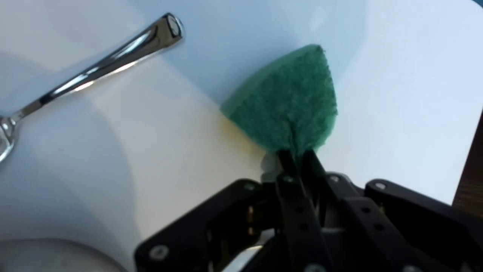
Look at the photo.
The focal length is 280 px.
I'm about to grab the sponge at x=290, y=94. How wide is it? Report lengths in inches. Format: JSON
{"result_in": 2.5}
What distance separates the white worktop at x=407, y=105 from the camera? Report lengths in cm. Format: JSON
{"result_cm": 19.1}
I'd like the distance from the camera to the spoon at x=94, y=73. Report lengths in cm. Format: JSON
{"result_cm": 16.3}
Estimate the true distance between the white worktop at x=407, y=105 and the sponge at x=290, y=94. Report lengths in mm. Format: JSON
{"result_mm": 88}
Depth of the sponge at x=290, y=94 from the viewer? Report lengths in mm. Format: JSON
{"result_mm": 167}
